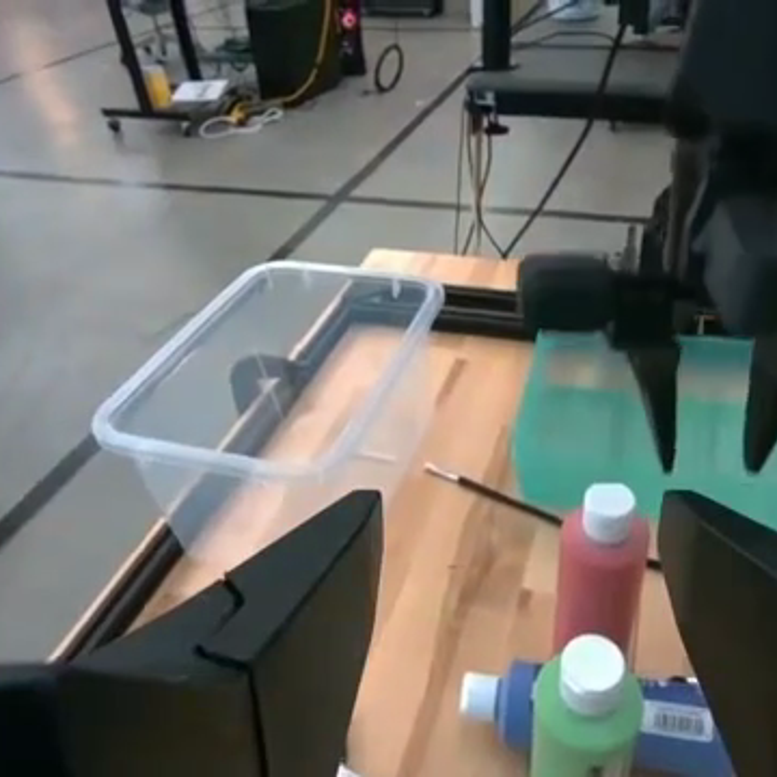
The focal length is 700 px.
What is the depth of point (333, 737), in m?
0.082
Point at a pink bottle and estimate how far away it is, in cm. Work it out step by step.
Location: (607, 532)
Edges: (560, 566), (644, 573)
Size in pixels = √((644 - 560)² + (573 - 566)²) = 84 px
Physical size ≈ 4.6 cm
Depth = focal length · physical size / size in pixels = 700 · 4.6 / 84 = 38.3 cm
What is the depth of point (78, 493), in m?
1.853
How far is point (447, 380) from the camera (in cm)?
73.4
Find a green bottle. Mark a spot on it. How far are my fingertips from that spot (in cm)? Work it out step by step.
Where the fingertips would meet: pixel (525, 518), depth ≈ 11.0 cm
Green bottle: pixel (588, 693), depth ≈ 28.9 cm
Ahead = object depth - fingertip depth = 28.9 - 11.0 = 17.9 cm
Right of the fingertips ≈ 4.3 cm
Down from the fingertips ≈ 10.5 cm
Distance = √(ahead² + right² + down²) = √(17.9² + 4.3² + 10.5²) = 21.2 cm
